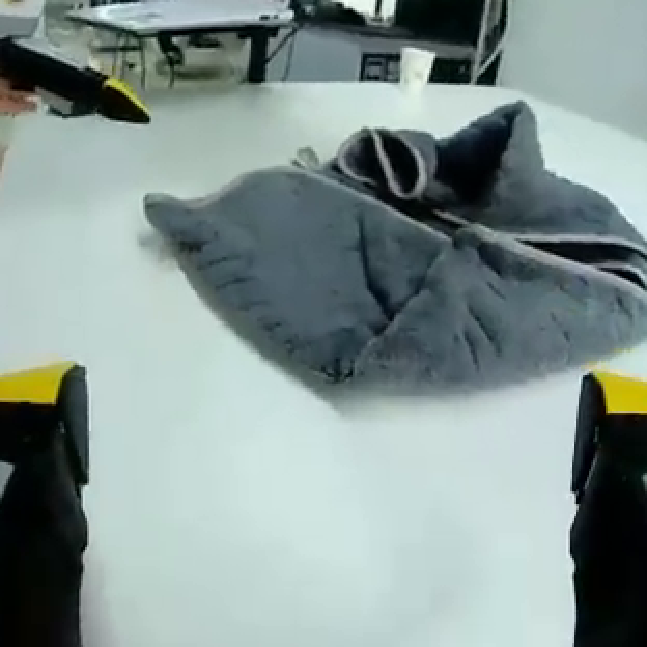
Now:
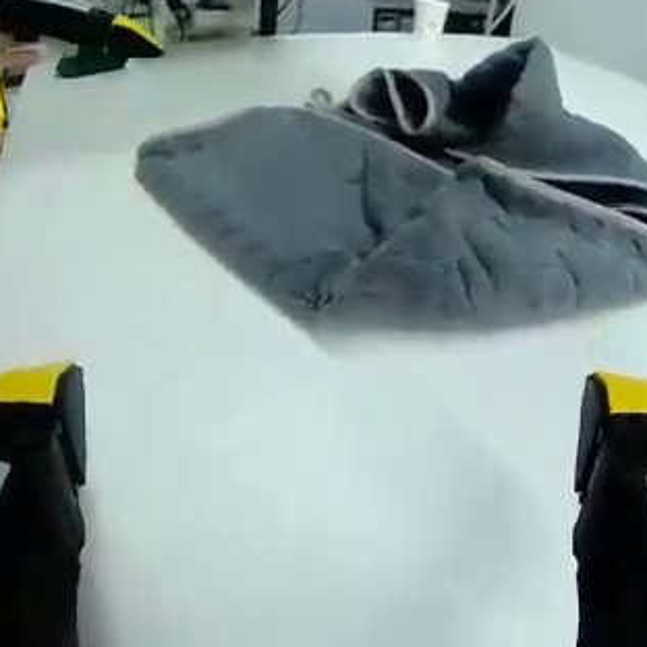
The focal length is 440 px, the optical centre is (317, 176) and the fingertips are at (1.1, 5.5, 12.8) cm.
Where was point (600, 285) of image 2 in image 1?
[588, 340]
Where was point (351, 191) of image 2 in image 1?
[352, 259]
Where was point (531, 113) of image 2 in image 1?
[519, 181]
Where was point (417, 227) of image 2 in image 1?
[424, 300]
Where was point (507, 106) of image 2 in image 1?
[495, 175]
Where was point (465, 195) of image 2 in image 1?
[463, 264]
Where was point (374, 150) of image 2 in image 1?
[368, 216]
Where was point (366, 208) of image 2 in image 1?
[368, 276]
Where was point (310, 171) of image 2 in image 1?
[311, 240]
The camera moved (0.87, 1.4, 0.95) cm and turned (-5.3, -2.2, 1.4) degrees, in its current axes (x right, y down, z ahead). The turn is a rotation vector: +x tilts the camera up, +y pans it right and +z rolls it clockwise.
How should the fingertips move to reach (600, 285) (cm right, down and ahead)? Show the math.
Match in image 1: (588, 340)
Lens distortion: too large to triangulate
Depth by eye: about 18.5 cm
Right of the camera: about 14.3 cm
Down from the camera: about 5.5 cm
From the fingertips = (right, down, depth) - fingertips = (14.3, 5.5, 18.5) - (1.1, 5.5, 12.8) = (13.2, 0.0, 5.7) cm
If I closed now, would that point be between the fingertips? no
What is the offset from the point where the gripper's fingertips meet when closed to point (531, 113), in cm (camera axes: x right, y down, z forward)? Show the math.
Match in image 1: (519, 181)
Lens distortion: too large to triangulate
Depth by eye: about 25.7 cm
Right of the camera: about 13.8 cm
Down from the camera: about -4.1 cm
From the fingertips = (right, down, depth) - fingertips = (13.8, -4.1, 25.7) - (1.1, 5.5, 12.8) = (12.7, -9.6, 12.9) cm
If I closed now, would that point be between the fingertips? no
